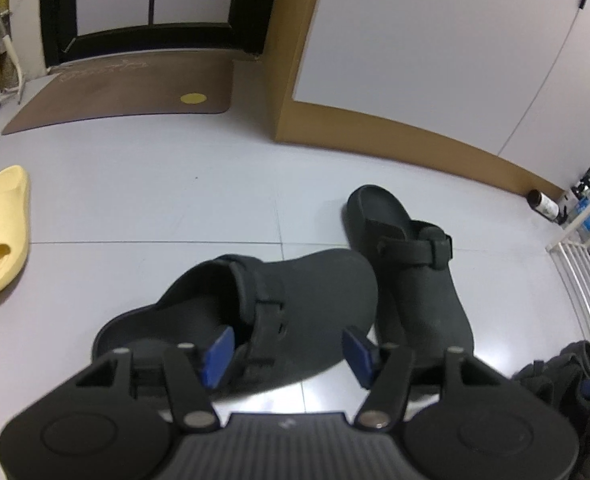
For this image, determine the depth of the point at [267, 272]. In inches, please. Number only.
8.7
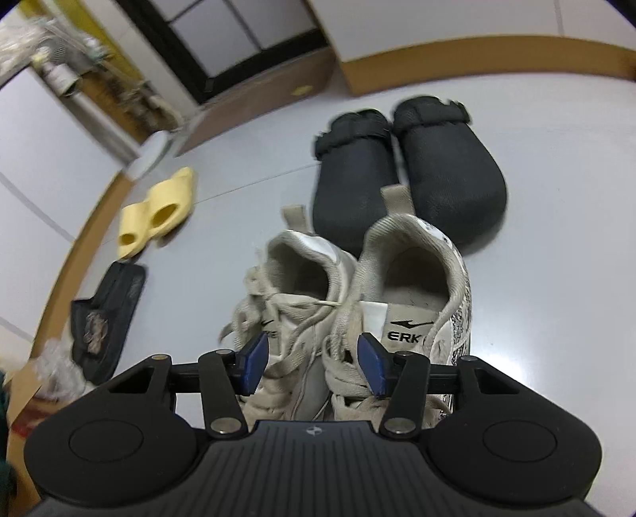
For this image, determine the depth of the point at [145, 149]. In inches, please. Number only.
41.5
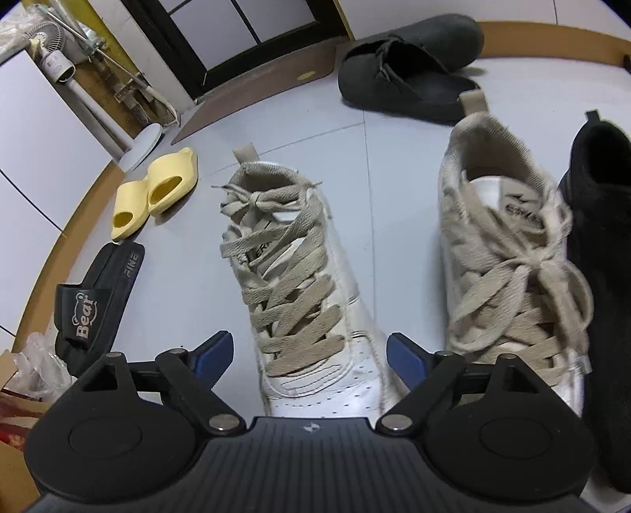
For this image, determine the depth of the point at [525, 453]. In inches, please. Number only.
1.5
